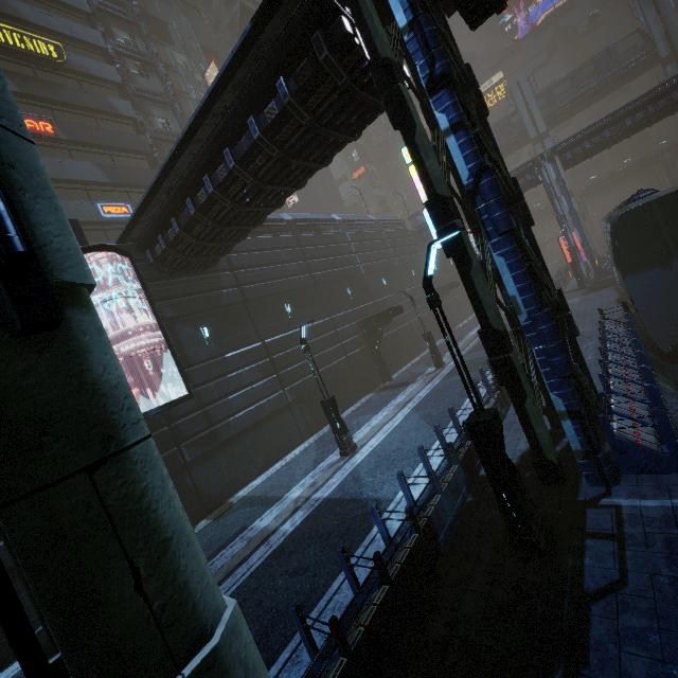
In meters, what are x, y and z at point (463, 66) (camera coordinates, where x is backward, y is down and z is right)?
(-8.10, -6.52, 2.97)

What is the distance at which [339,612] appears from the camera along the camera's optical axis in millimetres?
6387

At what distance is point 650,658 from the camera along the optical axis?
392 centimetres

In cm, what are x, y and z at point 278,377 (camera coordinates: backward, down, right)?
(-1850, 211, -332)

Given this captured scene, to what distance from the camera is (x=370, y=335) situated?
963 inches

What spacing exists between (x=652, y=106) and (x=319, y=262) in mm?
27154

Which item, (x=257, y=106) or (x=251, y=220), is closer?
(x=257, y=106)

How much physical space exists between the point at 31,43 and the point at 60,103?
3.92 m

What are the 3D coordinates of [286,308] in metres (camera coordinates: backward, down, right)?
(-20.50, -1.83, -3.17)

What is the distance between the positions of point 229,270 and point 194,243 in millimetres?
4896

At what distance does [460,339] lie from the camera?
96.9 feet

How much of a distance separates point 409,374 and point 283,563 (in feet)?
56.4

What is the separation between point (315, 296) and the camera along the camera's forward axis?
22.7m

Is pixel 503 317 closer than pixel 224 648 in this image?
No

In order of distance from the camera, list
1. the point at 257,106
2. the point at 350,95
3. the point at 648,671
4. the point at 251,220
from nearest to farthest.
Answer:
the point at 648,671
the point at 350,95
the point at 257,106
the point at 251,220

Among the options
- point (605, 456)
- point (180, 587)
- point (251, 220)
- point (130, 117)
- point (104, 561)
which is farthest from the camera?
point (130, 117)

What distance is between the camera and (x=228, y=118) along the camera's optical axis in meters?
9.55

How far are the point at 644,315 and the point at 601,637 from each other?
1101 centimetres

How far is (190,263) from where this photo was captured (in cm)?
1496

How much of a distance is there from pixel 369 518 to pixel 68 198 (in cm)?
2719

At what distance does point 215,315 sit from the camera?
1691 cm

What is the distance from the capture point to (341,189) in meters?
70.6

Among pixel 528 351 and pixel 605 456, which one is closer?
pixel 605 456
